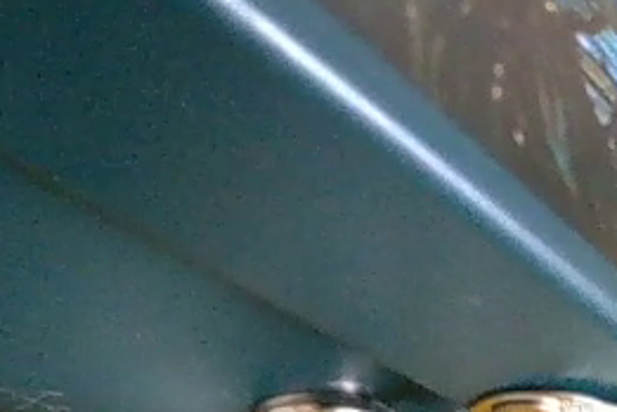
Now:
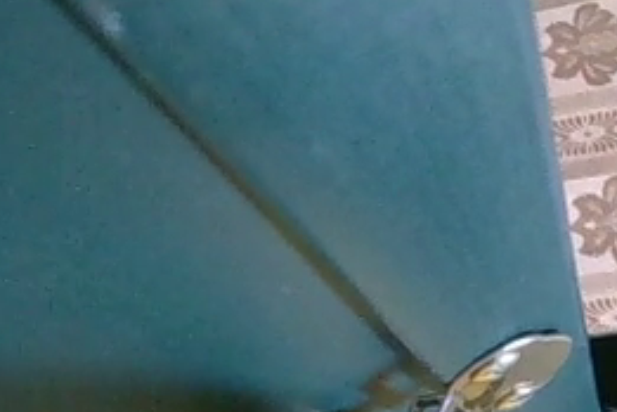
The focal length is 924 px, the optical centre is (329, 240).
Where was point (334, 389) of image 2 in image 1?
moved
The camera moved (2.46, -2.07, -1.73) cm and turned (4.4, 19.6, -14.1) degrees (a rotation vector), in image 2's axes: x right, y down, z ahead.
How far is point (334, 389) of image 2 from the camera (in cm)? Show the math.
In image 1: it moved, so can't triangulate
Depth ≈ 7.5 cm
